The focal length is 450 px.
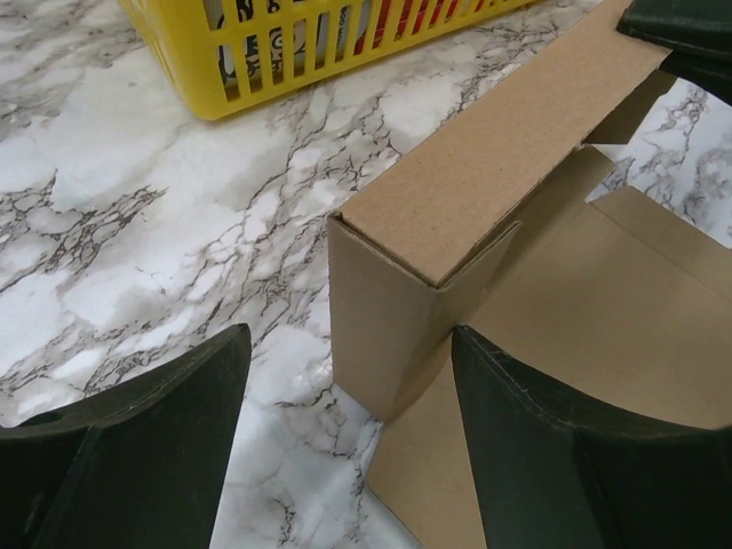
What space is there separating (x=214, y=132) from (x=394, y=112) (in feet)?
0.374

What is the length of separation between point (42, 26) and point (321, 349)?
10.64 inches

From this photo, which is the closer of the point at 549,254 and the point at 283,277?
the point at 283,277

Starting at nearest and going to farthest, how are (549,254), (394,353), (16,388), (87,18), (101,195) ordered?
(394,353) → (16,388) → (101,195) → (549,254) → (87,18)

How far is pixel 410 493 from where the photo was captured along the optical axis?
202 millimetres

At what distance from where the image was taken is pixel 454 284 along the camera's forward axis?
105 mm

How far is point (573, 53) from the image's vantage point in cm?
13.9

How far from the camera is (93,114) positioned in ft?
0.847

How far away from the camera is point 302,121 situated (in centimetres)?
27.9

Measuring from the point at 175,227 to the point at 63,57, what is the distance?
0.141 metres

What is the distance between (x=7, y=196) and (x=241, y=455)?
0.598 ft

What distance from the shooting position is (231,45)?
21.6 centimetres

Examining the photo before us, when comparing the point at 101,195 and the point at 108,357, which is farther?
the point at 101,195

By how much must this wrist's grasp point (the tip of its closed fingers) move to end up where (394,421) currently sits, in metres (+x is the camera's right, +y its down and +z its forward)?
(0.018, 0.049, 0.065)

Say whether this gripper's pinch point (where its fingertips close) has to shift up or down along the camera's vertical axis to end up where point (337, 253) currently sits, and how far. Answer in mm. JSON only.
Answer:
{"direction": "up", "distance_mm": 26}

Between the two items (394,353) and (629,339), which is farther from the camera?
(629,339)

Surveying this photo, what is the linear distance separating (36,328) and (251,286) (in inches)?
3.92

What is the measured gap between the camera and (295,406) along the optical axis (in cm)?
21.1

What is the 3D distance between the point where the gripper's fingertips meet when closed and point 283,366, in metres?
0.080

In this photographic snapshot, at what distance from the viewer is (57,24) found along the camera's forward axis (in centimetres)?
28.1

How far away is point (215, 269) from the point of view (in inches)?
9.13

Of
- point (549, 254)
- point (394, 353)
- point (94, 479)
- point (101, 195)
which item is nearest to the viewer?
point (94, 479)

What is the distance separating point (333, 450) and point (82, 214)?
0.177 metres

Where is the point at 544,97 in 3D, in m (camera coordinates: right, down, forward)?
(0.050, -0.052, 0.127)

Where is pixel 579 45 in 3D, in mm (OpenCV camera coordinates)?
(67, -75, 142)

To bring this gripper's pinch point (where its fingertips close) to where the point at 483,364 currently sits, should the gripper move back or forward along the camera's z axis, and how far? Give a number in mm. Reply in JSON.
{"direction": "back", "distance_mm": 36}

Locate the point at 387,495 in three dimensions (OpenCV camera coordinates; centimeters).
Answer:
(0.8, 9.7, 20.1)
